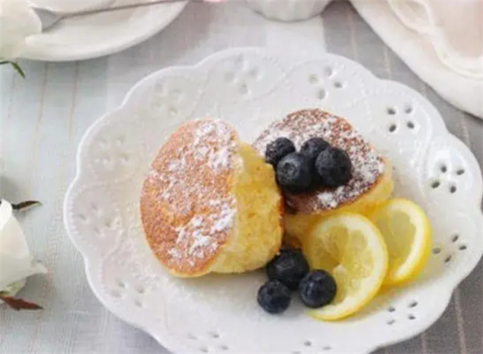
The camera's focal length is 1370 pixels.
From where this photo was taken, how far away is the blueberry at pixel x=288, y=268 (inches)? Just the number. 25.2
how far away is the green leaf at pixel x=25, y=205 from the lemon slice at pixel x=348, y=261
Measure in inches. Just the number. 6.9
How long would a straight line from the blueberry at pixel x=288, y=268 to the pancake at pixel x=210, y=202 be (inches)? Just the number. 1.9
